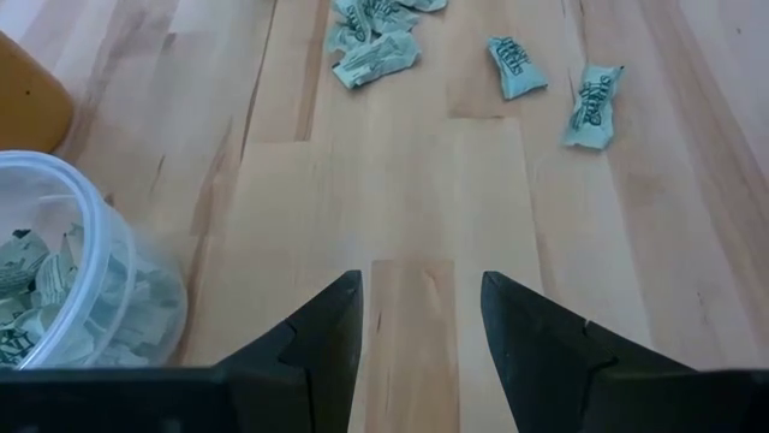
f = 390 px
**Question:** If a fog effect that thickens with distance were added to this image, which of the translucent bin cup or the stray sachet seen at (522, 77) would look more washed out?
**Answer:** The stray sachet

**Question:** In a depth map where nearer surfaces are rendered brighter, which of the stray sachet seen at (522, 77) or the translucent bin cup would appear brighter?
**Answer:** The translucent bin cup

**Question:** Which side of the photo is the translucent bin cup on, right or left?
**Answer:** Left

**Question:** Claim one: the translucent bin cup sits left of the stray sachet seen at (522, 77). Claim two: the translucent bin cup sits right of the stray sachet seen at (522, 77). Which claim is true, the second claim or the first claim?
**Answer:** The first claim

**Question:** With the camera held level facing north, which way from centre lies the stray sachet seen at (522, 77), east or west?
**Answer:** East

